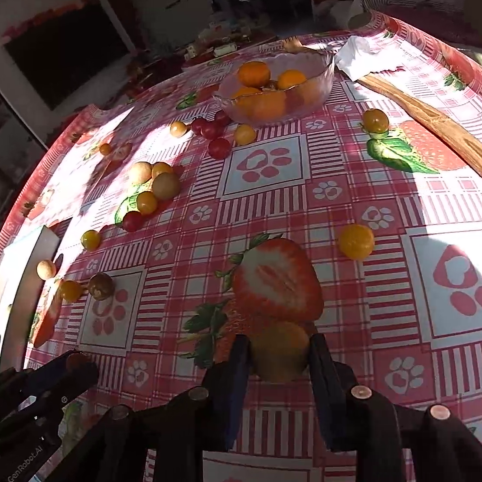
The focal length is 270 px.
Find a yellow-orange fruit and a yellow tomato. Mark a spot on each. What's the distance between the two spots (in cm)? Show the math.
Yellow-orange fruit: pixel (280, 350), depth: about 10.5 cm
Yellow tomato: pixel (355, 241), depth: about 13.8 cm
Gap in the image plane: about 6.4 cm
Depth gap = 13.8 - 10.5 = 3.3 cm
Straight-line distance = sqrt(gap in the image plane^2 + depth gap^2) = sqrt(6.4^2 + 3.3^2) = 7.2 cm
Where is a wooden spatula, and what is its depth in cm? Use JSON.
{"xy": [436, 122], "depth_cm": 16.9}
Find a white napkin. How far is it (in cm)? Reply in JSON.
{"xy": [364, 57], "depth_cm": 22.4}
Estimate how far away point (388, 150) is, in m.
0.18
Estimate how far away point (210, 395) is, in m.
0.07
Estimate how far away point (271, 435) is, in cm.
11.2
